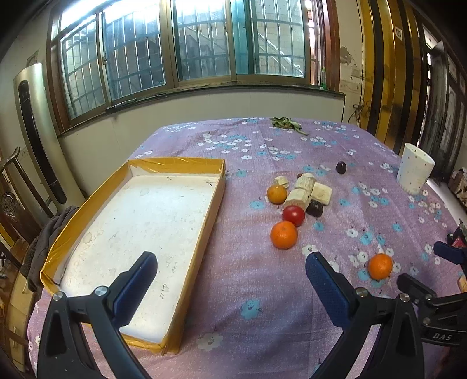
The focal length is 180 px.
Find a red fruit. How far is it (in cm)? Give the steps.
Position in the image: (293, 215)
Endpoints: (283, 209), (304, 220)
Size in pixels = √((304 - 283)² + (220 - 209)²) = 24 px
Physical size ≈ 3.3 cm
Depth = focal length · physical size / size in pixels = 180 · 3.3 / 24 = 24.8 cm
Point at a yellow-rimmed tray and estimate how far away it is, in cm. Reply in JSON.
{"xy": [175, 163], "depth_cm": 34.8}
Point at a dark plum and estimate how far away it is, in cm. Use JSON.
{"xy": [314, 208], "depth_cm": 24.8}
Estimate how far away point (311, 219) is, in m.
0.249
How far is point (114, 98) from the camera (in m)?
1.185
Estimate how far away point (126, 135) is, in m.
1.258
